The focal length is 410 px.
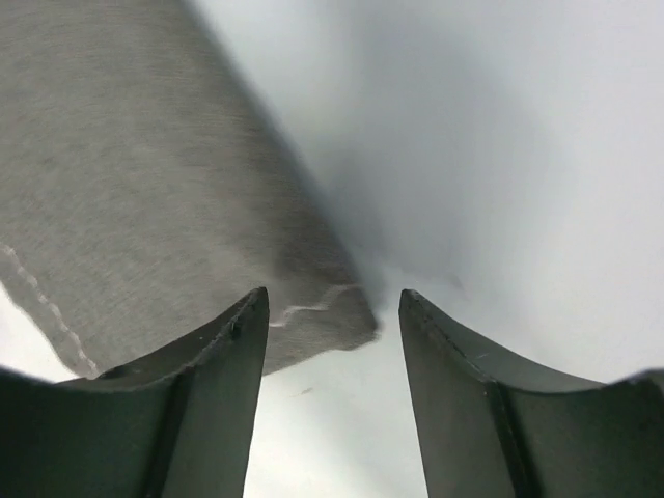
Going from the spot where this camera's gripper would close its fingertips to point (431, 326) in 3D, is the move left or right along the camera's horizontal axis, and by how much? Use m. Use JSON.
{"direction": "right", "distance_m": 0.026}

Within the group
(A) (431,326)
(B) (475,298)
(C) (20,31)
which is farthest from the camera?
(C) (20,31)

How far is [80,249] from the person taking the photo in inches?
9.86

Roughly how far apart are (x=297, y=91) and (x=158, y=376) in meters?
0.128

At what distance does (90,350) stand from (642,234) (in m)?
0.326

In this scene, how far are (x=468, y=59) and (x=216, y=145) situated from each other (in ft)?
0.376

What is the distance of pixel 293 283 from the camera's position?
0.200 metres

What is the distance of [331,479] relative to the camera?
251mm

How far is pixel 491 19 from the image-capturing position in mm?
133

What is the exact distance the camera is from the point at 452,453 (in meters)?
0.083

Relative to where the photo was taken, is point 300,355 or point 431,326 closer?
point 431,326

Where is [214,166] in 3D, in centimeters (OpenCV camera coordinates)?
(-5.8, -3.5, 19.5)

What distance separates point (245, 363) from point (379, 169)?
0.306ft

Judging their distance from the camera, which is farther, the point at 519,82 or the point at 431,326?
the point at 519,82

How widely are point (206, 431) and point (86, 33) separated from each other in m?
0.201

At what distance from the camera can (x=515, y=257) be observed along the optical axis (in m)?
0.158

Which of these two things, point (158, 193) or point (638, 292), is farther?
point (158, 193)

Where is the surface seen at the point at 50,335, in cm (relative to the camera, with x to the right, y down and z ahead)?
(-21.7, 7.3, 30.6)

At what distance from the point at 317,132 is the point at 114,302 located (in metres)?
0.181

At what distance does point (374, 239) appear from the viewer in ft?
0.586

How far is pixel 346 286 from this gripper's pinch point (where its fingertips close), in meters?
0.041

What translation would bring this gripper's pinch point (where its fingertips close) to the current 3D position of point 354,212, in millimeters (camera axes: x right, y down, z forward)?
(10, -29, 28)

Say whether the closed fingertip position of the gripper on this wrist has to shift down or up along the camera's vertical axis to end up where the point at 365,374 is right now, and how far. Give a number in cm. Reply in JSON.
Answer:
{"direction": "down", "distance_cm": 5.2}

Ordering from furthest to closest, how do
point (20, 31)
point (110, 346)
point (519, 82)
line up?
point (110, 346)
point (20, 31)
point (519, 82)

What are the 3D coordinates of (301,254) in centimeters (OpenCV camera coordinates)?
(-1.6, 0.6, 19.3)

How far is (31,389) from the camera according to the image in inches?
1.57

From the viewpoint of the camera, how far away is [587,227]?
145 mm
